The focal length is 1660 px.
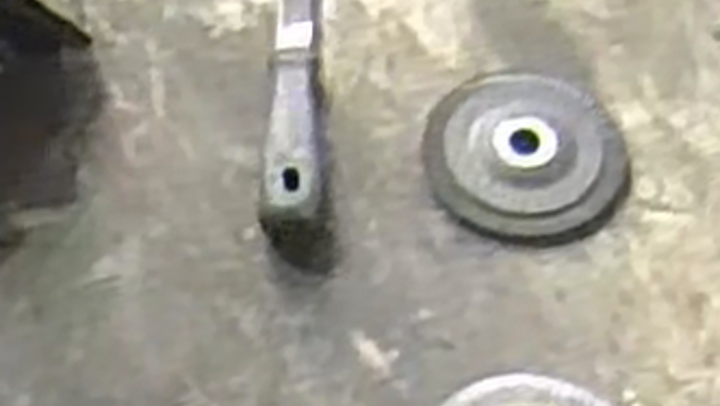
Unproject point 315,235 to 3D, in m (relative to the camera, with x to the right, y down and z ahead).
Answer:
(-0.021, 0.015, 0.786)

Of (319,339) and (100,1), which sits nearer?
(319,339)

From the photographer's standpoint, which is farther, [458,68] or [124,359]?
[458,68]

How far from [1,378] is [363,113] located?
231 millimetres

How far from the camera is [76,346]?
764 mm

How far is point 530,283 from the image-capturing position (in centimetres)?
79.7

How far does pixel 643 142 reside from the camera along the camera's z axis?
0.846 meters

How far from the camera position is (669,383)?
29.97 inches

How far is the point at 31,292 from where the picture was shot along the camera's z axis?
778mm

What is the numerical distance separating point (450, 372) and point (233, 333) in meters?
0.102

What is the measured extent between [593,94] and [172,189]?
0.223 meters

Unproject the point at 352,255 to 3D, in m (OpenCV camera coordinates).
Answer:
(-0.004, 0.025, 0.796)

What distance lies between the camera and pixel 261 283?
78.7 cm

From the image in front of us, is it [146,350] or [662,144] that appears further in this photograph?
[662,144]

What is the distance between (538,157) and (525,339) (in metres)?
0.096

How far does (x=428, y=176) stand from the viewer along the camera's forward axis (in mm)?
827

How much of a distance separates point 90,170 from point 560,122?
23.5 centimetres

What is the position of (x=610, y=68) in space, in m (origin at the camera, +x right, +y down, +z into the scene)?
(0.130, -0.070, 0.880)

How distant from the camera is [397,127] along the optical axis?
849mm

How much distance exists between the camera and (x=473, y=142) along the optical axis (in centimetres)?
83.1

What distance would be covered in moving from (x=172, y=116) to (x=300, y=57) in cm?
7.2
